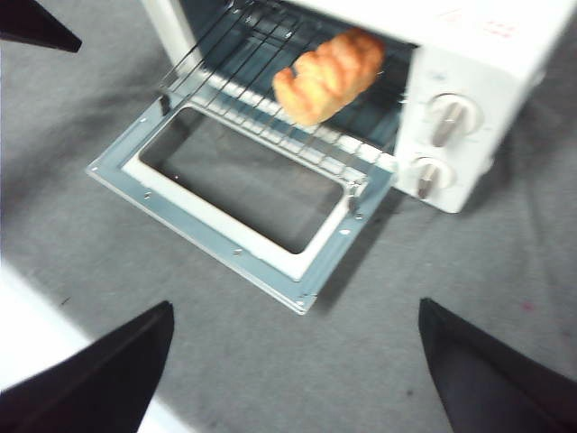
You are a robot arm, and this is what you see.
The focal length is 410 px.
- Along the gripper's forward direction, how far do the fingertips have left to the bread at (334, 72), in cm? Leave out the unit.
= 26.7
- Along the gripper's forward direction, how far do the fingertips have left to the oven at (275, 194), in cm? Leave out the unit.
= 33.1
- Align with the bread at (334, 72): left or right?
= right
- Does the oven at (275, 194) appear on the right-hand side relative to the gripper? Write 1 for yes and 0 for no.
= 0
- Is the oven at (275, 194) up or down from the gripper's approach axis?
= down
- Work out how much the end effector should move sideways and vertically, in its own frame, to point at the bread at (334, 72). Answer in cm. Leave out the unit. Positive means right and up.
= (3.2, 6.0)
